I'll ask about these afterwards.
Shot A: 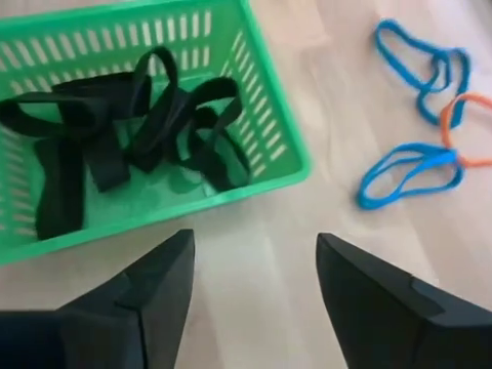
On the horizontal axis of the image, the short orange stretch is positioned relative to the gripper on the right.
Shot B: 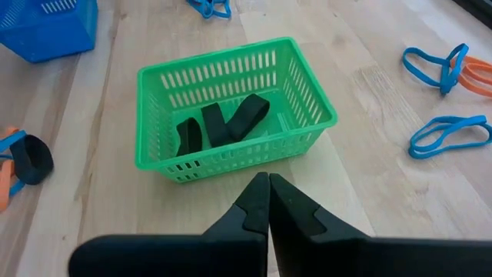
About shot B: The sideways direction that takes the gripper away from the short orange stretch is left.
